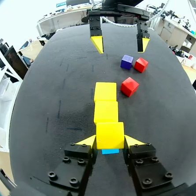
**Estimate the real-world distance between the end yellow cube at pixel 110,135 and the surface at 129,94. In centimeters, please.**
13.6 cm or so.

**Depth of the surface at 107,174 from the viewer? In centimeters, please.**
It's roughly 14.6 cm from the lens.

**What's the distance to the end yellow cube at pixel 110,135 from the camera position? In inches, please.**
Its depth is about 3.8 in.

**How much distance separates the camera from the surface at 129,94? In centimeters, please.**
Close to 20.8 cm.

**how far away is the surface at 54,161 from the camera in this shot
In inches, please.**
Depth: 6.5 in.

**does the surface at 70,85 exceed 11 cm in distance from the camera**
yep

